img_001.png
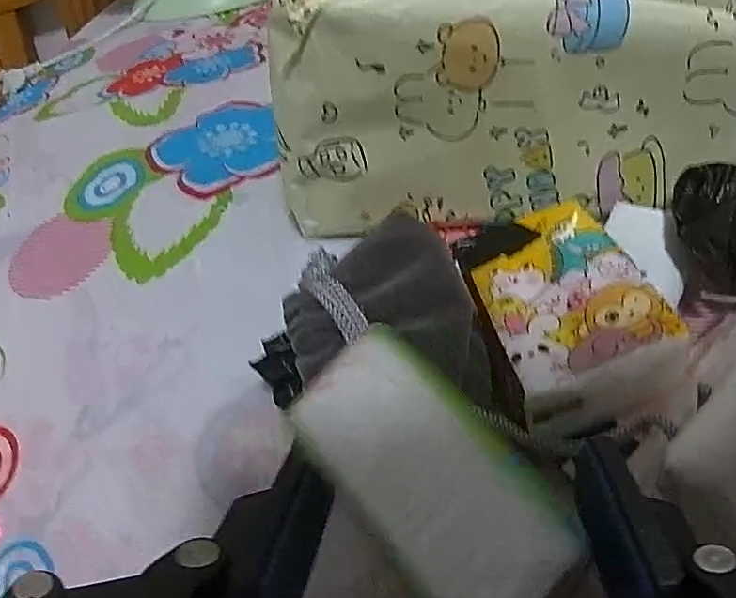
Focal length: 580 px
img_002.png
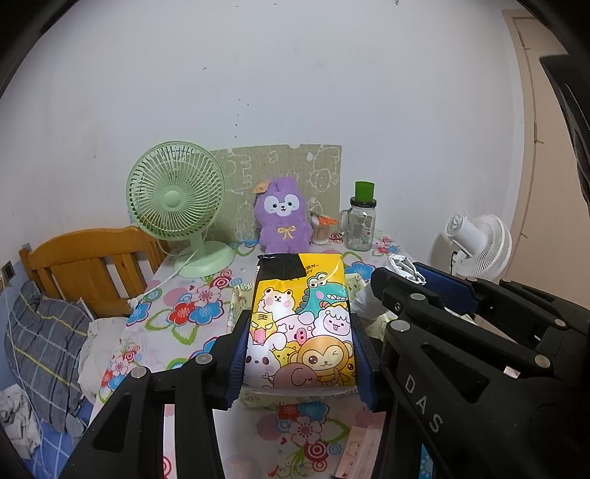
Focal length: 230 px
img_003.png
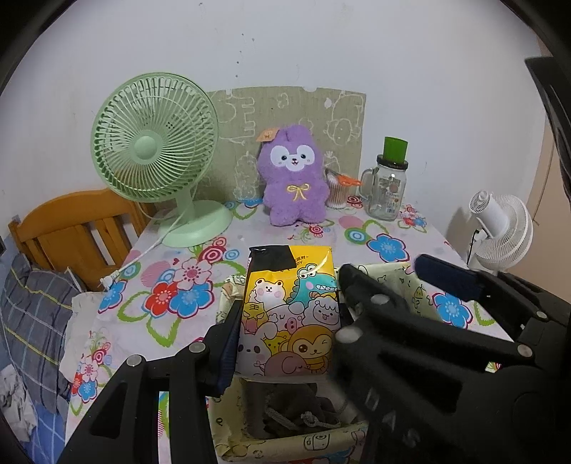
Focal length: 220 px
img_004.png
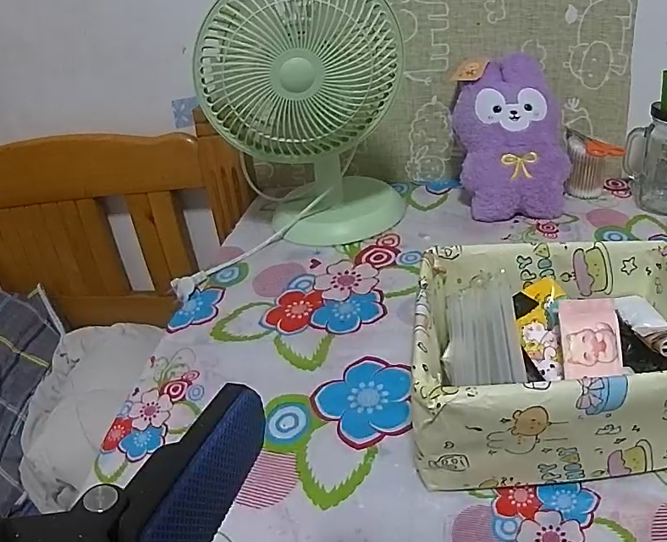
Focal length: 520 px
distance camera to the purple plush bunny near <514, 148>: 22.8 inches
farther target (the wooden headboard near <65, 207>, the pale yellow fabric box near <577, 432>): the wooden headboard
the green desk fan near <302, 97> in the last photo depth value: 19.2 inches
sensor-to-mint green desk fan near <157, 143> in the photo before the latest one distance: 9.4 inches
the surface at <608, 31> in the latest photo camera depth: 22.9 inches
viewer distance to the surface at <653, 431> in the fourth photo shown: 10.0 inches
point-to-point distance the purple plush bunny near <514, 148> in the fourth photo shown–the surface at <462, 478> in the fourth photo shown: 16.4 inches
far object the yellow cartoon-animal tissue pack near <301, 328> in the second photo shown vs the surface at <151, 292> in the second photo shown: the surface at <151, 292> in the second photo shown
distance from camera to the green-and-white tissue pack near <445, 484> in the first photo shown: 3.7 inches
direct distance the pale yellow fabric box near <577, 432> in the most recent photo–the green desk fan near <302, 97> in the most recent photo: 15.1 inches
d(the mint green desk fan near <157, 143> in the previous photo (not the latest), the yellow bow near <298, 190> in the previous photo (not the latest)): 10.6 inches
